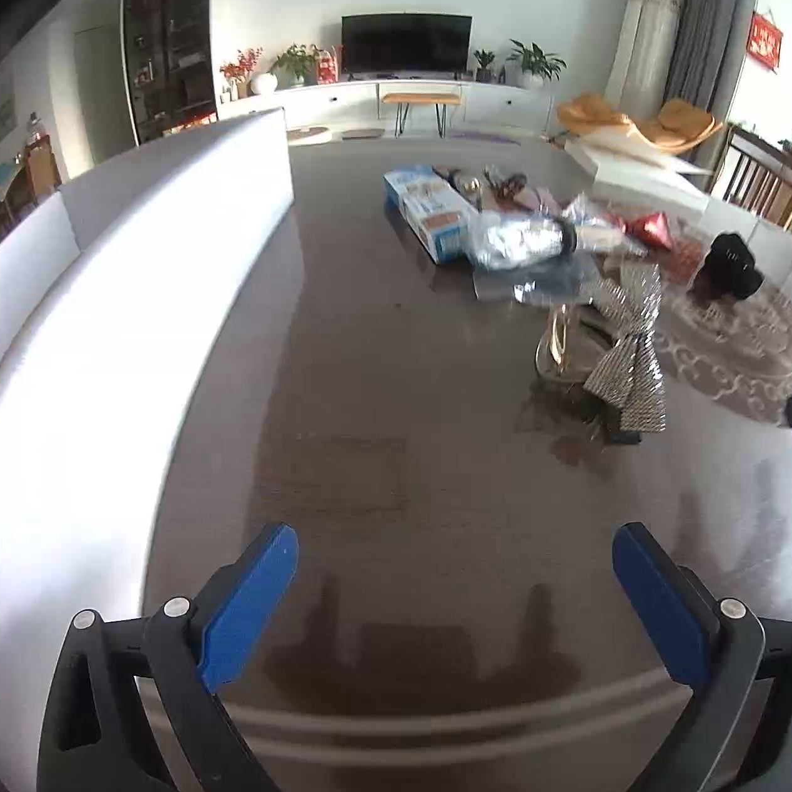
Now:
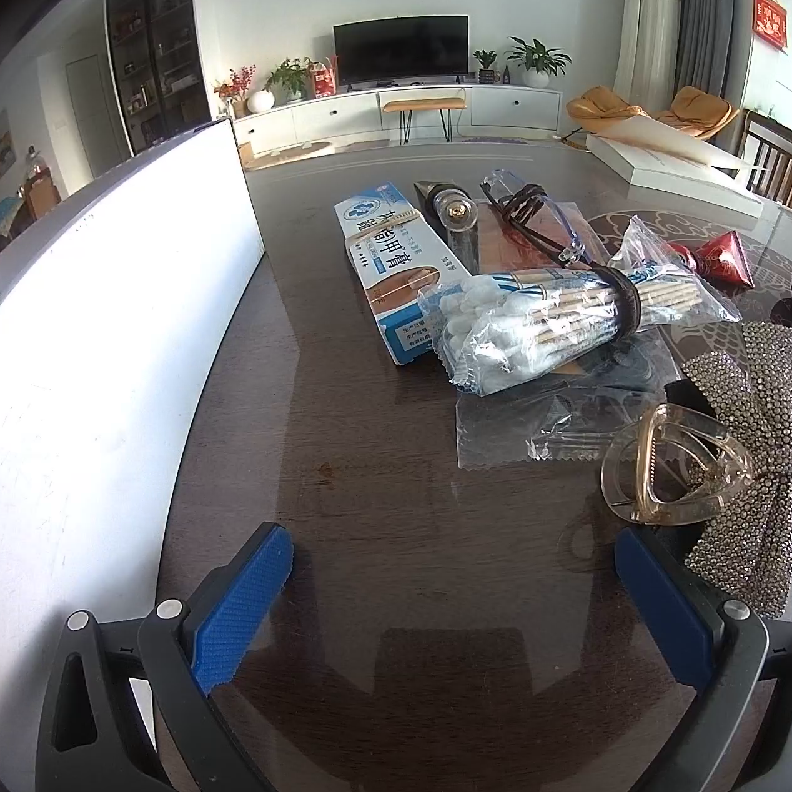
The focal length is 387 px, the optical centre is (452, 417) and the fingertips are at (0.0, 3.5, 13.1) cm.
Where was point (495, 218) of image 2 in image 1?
[491, 194]
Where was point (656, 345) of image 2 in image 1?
[588, 263]
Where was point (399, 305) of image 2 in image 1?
[442, 226]
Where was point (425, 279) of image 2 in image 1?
[455, 216]
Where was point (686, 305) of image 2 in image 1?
[606, 242]
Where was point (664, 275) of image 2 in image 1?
[594, 224]
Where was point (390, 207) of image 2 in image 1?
[426, 178]
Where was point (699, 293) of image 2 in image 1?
[618, 238]
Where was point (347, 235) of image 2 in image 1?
[399, 192]
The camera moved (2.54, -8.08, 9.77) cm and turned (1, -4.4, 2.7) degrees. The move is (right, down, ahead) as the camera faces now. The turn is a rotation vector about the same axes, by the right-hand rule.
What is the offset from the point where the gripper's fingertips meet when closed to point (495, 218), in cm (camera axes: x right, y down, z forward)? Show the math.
Match in image 1: (491, 194)
Lens distortion: too large to triangulate
Depth ≈ 22.3 cm
Right of the camera ≈ 2.7 cm
Down from the camera ≈ -12.7 cm
From the fingertips = (right, down, depth) − fingertips = (2.7, -12.7, 22.3) − (0.0, 3.5, 13.1) = (2.7, -16.2, 9.2) cm
Between the fingers? no
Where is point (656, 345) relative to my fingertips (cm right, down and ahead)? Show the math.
Match in image 1: (588, 263)
Lens distortion: too large to triangulate
Depth ≈ 15.5 cm
Right of the camera ≈ 9.2 cm
Down from the camera ≈ -3.3 cm
From the fingertips = (right, down, depth) − fingertips = (9.2, -3.3, 15.5) − (0.0, 3.5, 13.1) = (9.2, -6.8, 2.4) cm
Between the fingers? no
